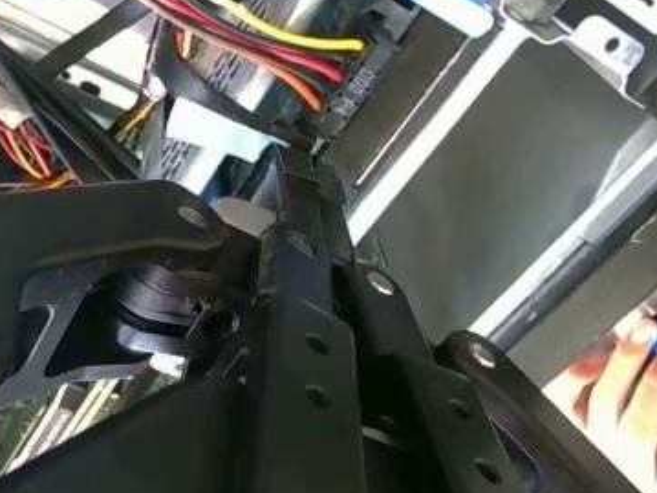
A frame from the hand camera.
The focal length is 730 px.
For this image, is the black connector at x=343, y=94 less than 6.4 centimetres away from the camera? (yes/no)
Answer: No
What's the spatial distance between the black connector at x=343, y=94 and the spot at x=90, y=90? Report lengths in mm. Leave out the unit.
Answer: 180
